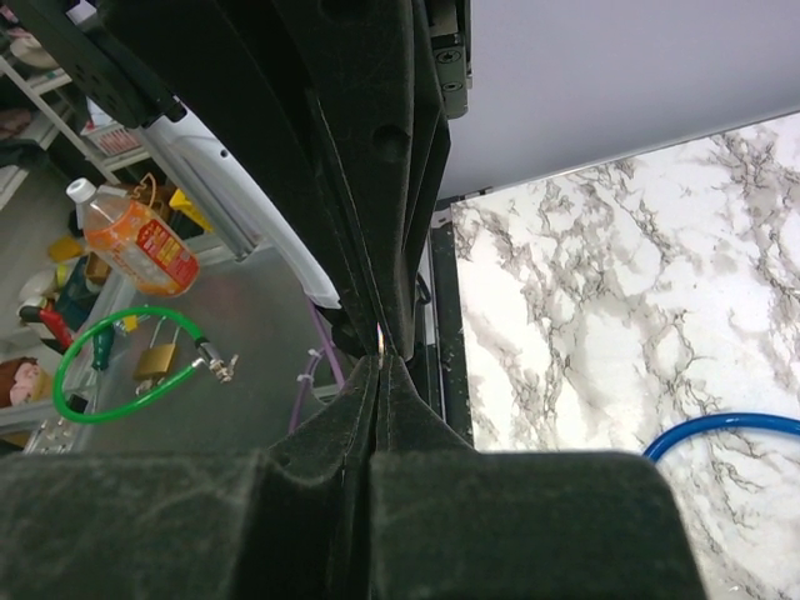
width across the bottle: 9.7 centimetres
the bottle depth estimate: 65.9 centimetres
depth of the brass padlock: 66.7 centimetres
